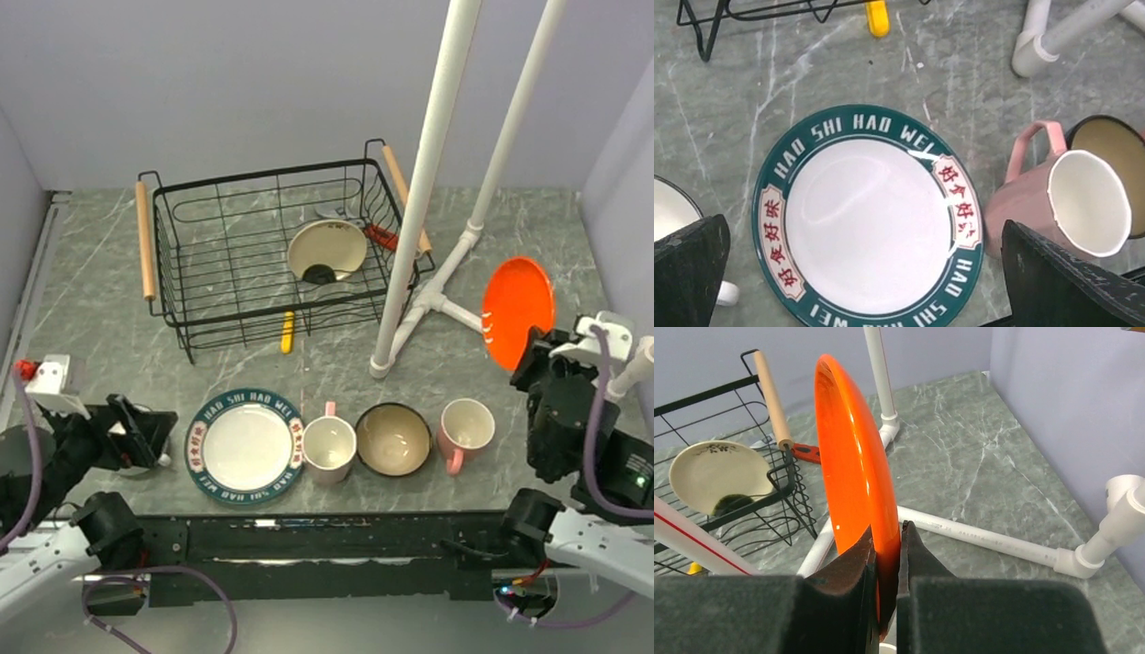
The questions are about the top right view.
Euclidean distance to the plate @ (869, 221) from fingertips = 248mm
